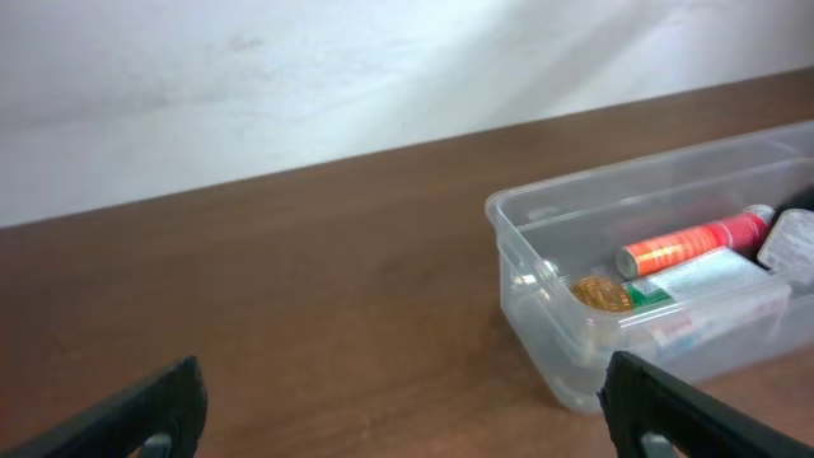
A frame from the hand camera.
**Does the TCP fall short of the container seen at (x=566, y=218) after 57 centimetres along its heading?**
Nope.

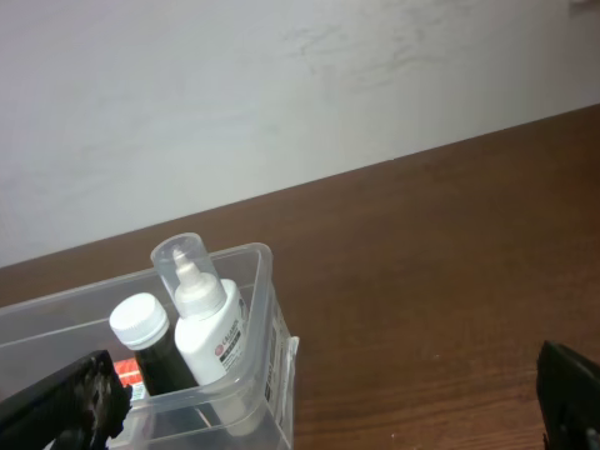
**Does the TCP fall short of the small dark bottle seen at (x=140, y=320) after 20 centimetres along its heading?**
Nope.

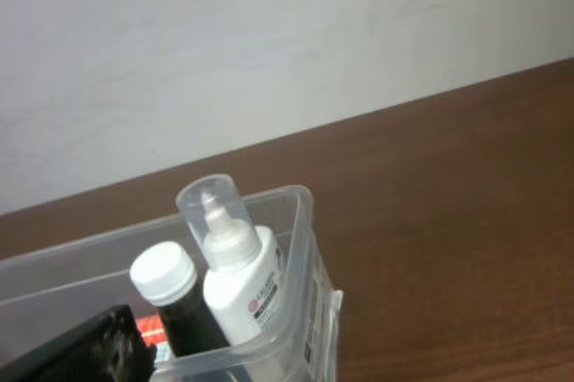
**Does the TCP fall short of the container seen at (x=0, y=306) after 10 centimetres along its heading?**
Yep.

